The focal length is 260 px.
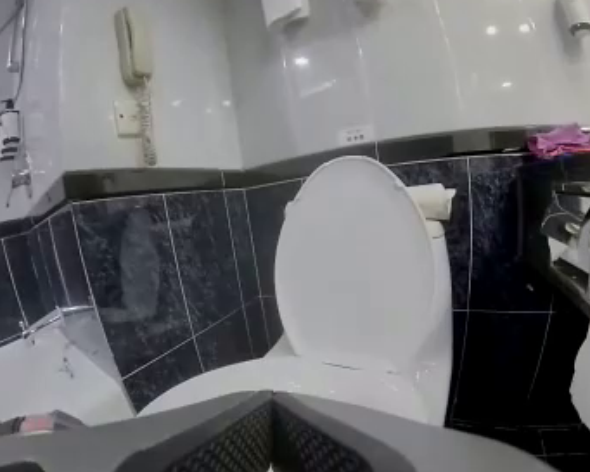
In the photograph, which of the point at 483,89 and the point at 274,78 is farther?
the point at 274,78

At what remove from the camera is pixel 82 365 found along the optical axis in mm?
579

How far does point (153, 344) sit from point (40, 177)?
53.9 centimetres

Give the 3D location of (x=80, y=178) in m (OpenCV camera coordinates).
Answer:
(-0.428, -0.125, 0.431)

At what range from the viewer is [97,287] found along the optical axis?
1.481 feet

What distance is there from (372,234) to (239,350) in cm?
61.3

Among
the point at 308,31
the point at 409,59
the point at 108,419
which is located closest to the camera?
the point at 108,419

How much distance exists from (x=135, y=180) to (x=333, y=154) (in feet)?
1.722

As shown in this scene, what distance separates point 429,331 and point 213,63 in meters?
0.980

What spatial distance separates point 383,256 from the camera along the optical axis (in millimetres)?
505

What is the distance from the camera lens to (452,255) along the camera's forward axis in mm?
634

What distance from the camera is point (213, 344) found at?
0.733 m

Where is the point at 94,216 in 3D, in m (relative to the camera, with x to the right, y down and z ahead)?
(-0.412, -0.047, 0.457)

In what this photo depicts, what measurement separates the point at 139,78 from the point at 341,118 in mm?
529

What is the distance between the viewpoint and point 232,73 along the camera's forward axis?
0.845 m

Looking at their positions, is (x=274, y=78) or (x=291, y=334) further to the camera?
(x=274, y=78)

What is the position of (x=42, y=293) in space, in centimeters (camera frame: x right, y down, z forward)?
(-104.2, 21.5, 79.4)

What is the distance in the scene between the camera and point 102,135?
1.560ft

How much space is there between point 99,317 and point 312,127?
738 mm

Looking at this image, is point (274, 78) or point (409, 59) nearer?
point (409, 59)

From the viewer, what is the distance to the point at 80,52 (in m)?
0.414

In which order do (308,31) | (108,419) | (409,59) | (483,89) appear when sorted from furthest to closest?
(308,31) → (409,59) → (483,89) → (108,419)

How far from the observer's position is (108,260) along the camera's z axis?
477mm
